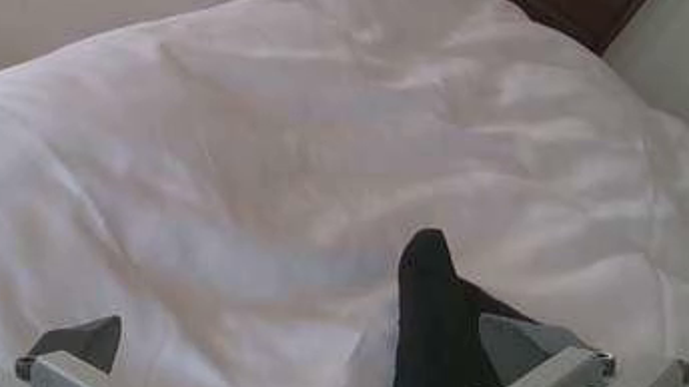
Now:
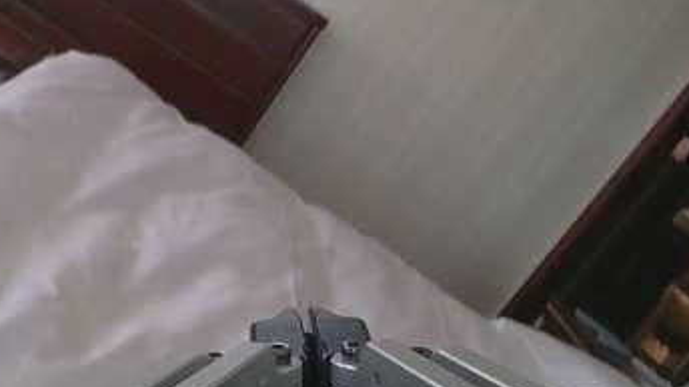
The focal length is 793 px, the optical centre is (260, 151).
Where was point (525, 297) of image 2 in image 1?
out of view
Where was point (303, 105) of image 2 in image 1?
[648, 49]
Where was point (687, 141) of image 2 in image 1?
out of view
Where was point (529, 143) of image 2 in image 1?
out of view
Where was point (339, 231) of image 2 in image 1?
out of view
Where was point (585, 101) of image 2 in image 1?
out of view
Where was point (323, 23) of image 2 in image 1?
out of view
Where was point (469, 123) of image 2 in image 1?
out of view
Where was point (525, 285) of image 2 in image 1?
out of view
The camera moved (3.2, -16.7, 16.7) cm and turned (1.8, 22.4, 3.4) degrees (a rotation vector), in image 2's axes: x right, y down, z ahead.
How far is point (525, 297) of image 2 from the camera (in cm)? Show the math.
Match in image 1: out of view, so can't triangulate
Depth by eye: about 368.1 cm
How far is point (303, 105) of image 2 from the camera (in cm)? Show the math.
Match in image 1: (648, 49)
Lens distortion: small
Without the rotation = (648, 49) rotated by (-1.8, -22.4, -3.4) degrees = (305, 72)
Disparity in y = 72 - 105 = -33 px
Pixels from centre = 72 - 151 = -79 px
Depth = (focal length * move down - pixels from centre * move ahead) / disparity = (793 * (-16.7) - (-79) * 16.7) / (-33) = (-13243.1 - (-1319.3)) / (-33) = -11923.8 / (-33) = 361.3 cm
